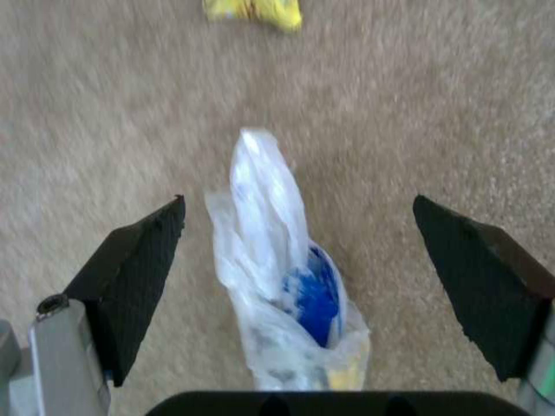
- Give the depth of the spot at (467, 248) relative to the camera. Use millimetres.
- 93 millimetres
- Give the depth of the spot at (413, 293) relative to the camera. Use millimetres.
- 215 millimetres
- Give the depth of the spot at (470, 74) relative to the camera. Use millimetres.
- 229 millimetres
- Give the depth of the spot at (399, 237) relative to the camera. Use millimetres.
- 223 millimetres
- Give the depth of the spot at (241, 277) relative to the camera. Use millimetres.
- 164 millimetres
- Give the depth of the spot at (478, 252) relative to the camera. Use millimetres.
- 88 millimetres
